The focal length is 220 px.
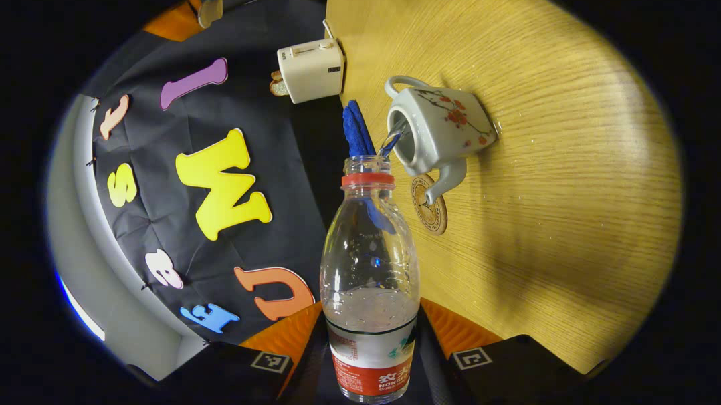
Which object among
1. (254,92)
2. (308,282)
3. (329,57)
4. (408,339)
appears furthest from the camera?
(308,282)

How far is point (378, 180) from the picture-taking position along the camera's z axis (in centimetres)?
10.0

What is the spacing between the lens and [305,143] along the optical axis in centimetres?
58.2

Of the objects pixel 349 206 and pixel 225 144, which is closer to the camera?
pixel 349 206

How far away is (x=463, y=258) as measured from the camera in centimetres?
21.2

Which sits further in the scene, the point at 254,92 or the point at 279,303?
the point at 279,303

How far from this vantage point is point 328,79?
0.431 metres

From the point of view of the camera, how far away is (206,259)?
630mm

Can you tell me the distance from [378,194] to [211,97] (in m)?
0.745

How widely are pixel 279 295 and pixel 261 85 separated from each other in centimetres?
80.9

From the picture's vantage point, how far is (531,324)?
0.357 feet

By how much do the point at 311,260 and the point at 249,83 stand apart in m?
0.684

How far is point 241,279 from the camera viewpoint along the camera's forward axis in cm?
65.8

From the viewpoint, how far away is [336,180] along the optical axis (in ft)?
2.032

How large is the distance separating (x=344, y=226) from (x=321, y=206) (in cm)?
53.2

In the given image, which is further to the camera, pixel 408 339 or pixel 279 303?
pixel 279 303

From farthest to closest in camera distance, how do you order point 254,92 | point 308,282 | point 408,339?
point 308,282
point 254,92
point 408,339

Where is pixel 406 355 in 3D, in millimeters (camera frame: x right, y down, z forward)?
(24, 98, 90)

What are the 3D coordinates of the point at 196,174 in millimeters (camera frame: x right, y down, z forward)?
(-541, -115, 551)

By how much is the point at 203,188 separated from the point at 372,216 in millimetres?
703

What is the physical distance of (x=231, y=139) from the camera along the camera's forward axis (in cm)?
54.6

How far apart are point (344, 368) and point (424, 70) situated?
0.919 ft

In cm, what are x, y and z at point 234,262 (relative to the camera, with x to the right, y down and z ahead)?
(-45.3, 23.6, 64.1)
